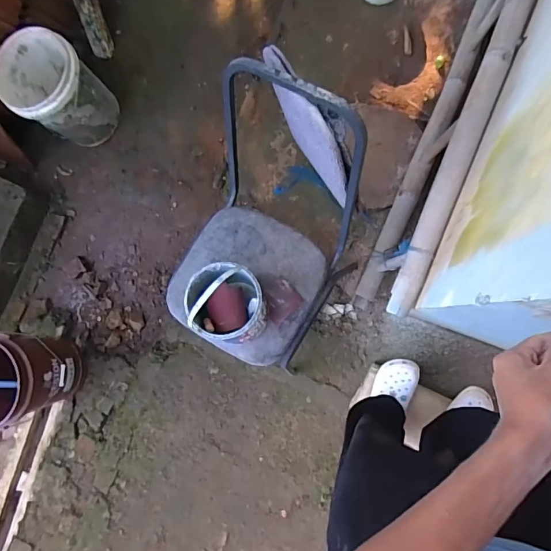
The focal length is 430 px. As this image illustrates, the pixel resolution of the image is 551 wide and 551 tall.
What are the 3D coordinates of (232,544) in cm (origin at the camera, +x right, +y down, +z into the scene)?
(-15.9, 99.7, 156.2)

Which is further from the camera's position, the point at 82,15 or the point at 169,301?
the point at 82,15

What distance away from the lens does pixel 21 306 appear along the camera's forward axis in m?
1.791

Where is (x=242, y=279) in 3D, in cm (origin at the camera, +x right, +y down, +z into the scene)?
(-8.0, 1.0, 101.4)

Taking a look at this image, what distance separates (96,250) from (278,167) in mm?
839

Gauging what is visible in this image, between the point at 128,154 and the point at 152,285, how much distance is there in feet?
1.809

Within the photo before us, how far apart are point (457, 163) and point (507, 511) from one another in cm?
91.0

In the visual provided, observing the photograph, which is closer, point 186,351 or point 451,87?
point 451,87

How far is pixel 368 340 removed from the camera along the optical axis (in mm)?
1558

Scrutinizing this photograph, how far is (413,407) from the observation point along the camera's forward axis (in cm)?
129.3

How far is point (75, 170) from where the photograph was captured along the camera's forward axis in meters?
1.798

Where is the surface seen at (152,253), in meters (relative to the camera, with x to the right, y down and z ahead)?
(-0.512, -0.090, 1.756)

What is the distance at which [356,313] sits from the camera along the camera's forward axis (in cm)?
156.8

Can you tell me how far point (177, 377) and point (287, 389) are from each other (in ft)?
1.399

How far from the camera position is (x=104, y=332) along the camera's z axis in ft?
5.718

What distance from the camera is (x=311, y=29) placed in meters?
1.669

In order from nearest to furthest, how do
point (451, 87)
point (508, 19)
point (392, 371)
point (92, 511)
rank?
1. point (508, 19)
2. point (392, 371)
3. point (451, 87)
4. point (92, 511)

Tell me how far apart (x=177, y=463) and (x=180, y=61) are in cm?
160.4

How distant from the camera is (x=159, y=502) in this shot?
1.625m

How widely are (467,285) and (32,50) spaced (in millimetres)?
1699

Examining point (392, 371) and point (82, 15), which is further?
point (82, 15)

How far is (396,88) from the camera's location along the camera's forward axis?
62.56 inches

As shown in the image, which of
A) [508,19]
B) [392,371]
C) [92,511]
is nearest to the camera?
[508,19]
